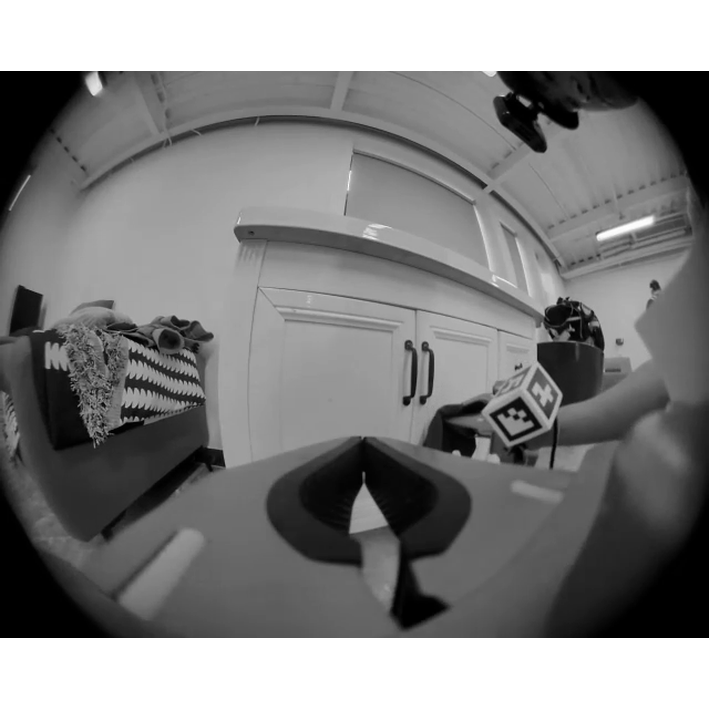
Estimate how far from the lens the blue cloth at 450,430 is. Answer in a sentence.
The distance between the lens and the blue cloth at 450,430 is 27.5cm.
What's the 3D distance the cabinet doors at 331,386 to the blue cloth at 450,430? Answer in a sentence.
Going straight from the cabinet doors at 331,386 to the blue cloth at 450,430 covers 23.5cm.
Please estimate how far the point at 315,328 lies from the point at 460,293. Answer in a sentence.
From the point at 315,328 to the point at 460,293 it is 34.2cm.
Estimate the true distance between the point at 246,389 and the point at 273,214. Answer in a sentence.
The segment joining the point at 246,389 and the point at 273,214 has a length of 28.4cm.
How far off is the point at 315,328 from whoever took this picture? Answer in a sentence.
The camera sees the point at 315,328 at a depth of 26.3cm.
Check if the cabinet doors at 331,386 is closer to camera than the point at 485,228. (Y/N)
Y.
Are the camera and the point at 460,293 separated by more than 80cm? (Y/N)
N.
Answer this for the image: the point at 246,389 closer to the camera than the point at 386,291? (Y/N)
Y.
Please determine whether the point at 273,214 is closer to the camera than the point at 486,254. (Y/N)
Y.
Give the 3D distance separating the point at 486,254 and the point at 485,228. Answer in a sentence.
The real-world distance between the point at 486,254 and the point at 485,228 is approximately 36.7cm.
